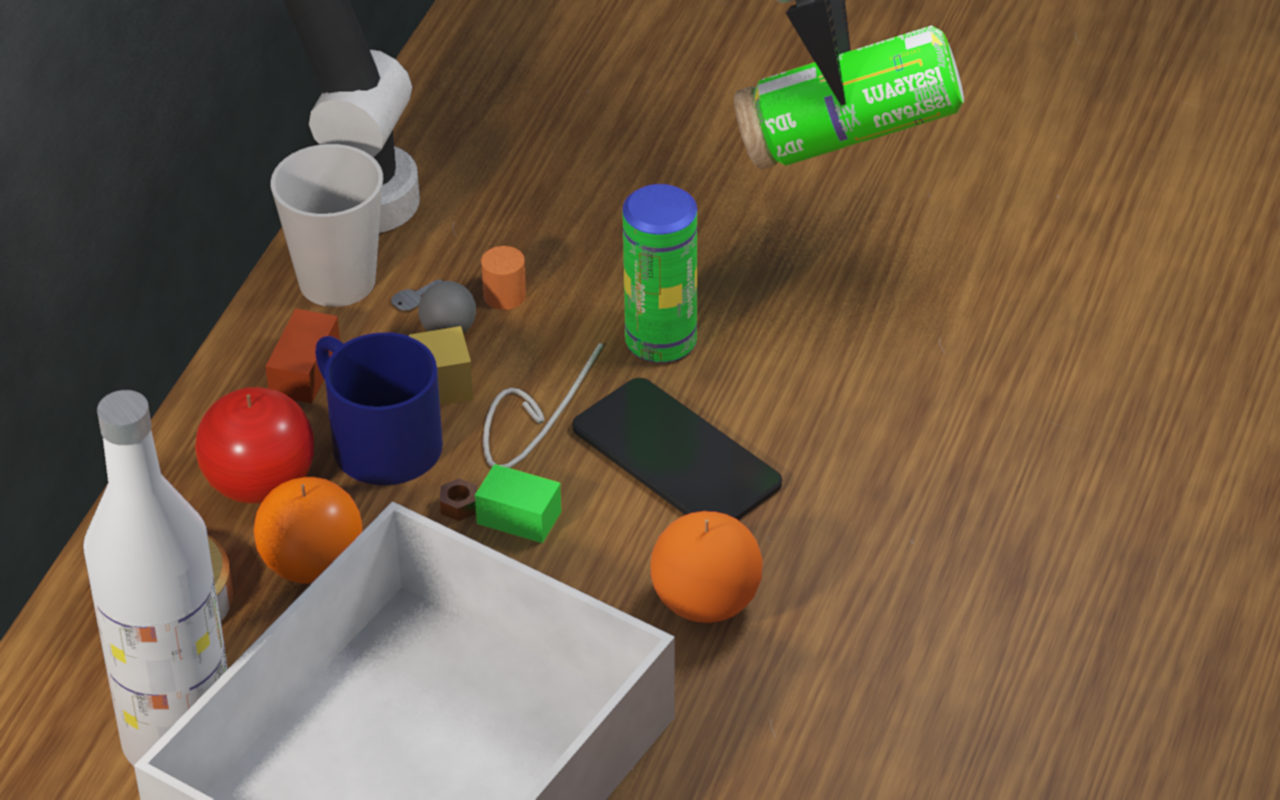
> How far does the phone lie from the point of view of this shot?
Around 2.32 m
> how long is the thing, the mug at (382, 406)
Around 0.11 m
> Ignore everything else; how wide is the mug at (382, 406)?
Around 0.08 m
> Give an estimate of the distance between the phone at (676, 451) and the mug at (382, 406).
Around 0.22 m
